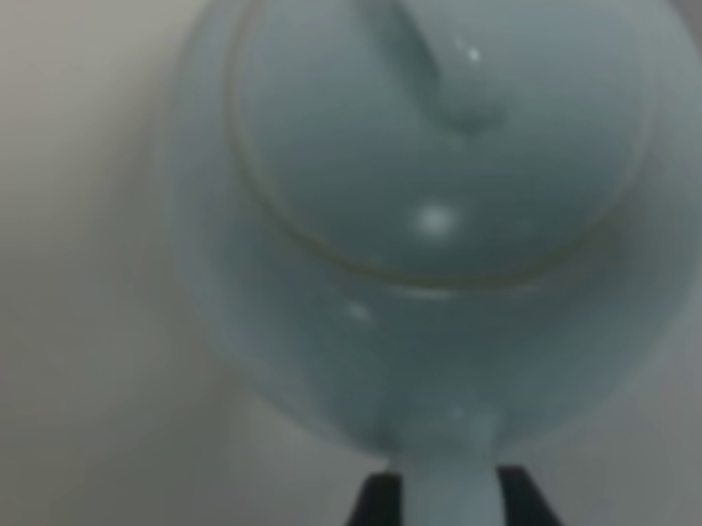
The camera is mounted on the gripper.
### I need to know: is the surface at x=117, y=523 nearer the camera than the surface at x=181, y=2 is?
A) Yes
B) No
B

### camera to the surface at x=188, y=352 distance pls
A) 1175 millimetres
B) 240 millimetres
C) 692 millimetres
D) 407 millimetres
B

### How far is the surface at x=52, y=518 from where the picture was taken?
A) 147 millimetres
B) 93 millimetres
C) 233 millimetres
D) 59 millimetres
C

### Quick one: depth of the surface at x=48, y=233?
A) 286 millimetres
B) 401 millimetres
C) 204 millimetres
D) 146 millimetres
C

